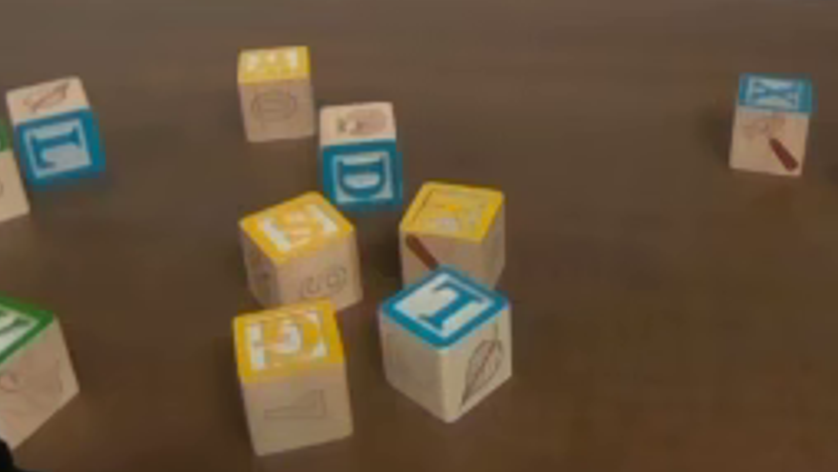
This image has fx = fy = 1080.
**How long is the cube @ (285,341), as best you can tell in inches?**
1.6 inches

**How wide is the block @ (447,344), for grasping purposes in inches?**
1.8 inches

**How far apart are the block @ (447,344) and the cube @ (285,341) in real space, point to point in inches?**
1.9 inches

**Planning a pinch grasp on the cube @ (285,341): how wide is it in inches?**
1.1 inches

